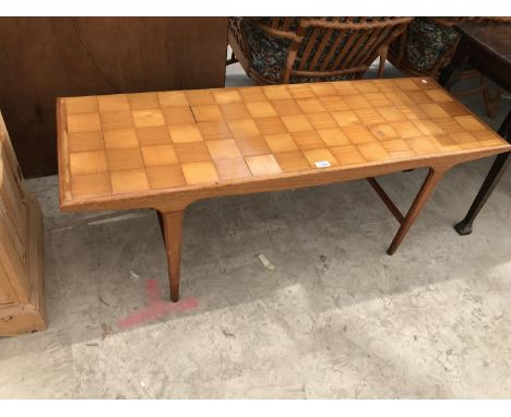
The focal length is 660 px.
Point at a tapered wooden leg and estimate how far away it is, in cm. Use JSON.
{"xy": [173, 249], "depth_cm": 203.6}
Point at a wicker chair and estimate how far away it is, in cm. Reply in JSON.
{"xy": [310, 46], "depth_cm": 235.2}
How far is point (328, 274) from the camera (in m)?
2.399
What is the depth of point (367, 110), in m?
2.229
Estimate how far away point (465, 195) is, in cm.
283.1
